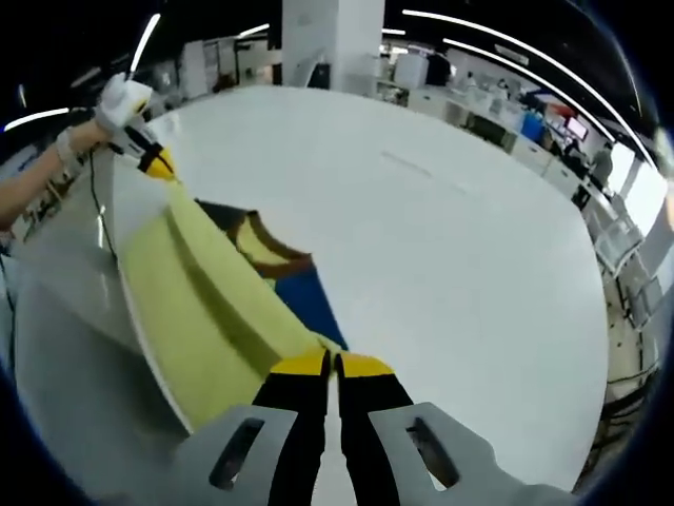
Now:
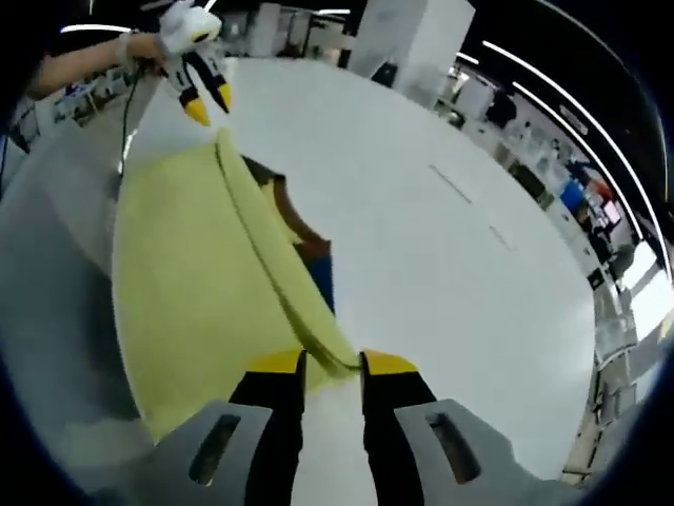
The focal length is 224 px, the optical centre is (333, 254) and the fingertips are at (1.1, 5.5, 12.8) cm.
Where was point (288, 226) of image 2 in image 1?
[271, 252]
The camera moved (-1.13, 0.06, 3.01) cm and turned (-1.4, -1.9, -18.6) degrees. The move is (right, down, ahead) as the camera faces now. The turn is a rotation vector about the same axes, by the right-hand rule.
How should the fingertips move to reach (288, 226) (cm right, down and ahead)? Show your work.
Same point in image 1: (271, 252)
Lens distortion: small
Corrected for the turn = (271, 252) rotated by (1.4, 1.9, 18.6) degrees = (283, 228)
Parallax in x = 283 − 288 = -5 px, too small to triangulate
Depth by eye ≈ 23.5 cm
Right of the camera = (x − centre x) × depth ÷ focal length = (288 − 333) × 23.5 ÷ 224 = -4.7 cm
Down from the camera = (y − centre y) × depth ÷ focal length = (226 − 254) × 23.5 ÷ 224 = -2.9 cm
Offset = (right, down, depth) − fingertips = (-4.7, -2.9, 23.5) − (1.1, 5.5, 12.8) = (-5.8, -8.4, 10.7) cm
Is that point where the fingertips would close? no
